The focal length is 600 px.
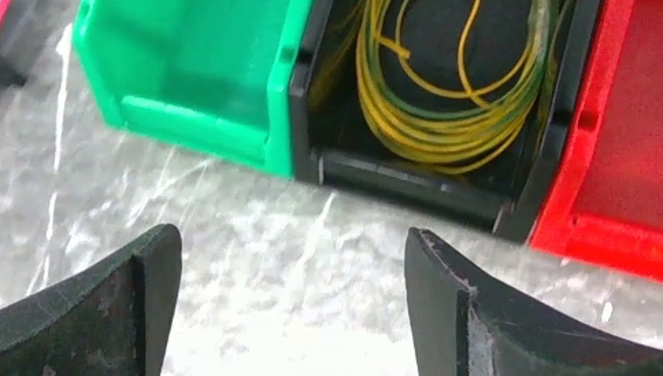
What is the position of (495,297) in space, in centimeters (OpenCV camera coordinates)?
(2.6, 1.7, 9.7)

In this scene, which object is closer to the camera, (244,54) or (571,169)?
(571,169)

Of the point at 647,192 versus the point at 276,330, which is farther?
the point at 276,330

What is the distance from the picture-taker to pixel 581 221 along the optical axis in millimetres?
266

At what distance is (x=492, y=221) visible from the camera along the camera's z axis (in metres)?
0.289

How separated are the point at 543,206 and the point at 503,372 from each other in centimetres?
20.0

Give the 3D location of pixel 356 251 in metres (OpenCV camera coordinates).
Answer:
(0.014, 0.036, 0.337)

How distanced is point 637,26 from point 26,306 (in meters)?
0.313

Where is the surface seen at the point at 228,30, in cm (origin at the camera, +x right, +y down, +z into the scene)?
(-6.4, -9.7, 36.1)

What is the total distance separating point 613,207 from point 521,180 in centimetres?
6.0

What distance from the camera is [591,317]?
1.006 ft

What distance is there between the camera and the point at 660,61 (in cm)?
30.3

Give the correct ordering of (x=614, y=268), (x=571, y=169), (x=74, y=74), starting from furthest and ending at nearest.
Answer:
(x=74, y=74)
(x=614, y=268)
(x=571, y=169)

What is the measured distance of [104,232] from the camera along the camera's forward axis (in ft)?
1.238

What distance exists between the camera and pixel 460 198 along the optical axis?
0.928 feet

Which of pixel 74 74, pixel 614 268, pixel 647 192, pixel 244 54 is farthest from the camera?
pixel 74 74

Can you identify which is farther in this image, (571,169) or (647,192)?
(647,192)

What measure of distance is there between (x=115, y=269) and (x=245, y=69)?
10.37 inches

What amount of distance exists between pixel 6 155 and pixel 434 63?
293 millimetres

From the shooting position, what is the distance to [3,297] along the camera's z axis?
0.394 meters

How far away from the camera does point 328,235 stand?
1.121 ft

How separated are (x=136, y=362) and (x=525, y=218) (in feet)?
0.667

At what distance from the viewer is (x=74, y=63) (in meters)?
0.389
